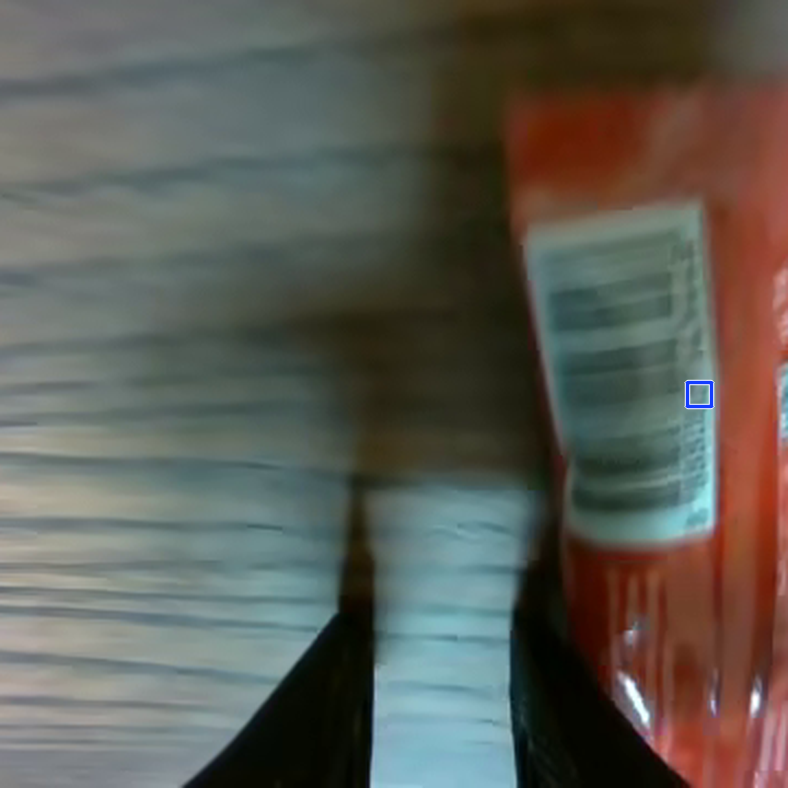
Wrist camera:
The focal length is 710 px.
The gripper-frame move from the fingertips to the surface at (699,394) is 2.5 cm to the right, 4.1 cm up and 0.7 cm back.
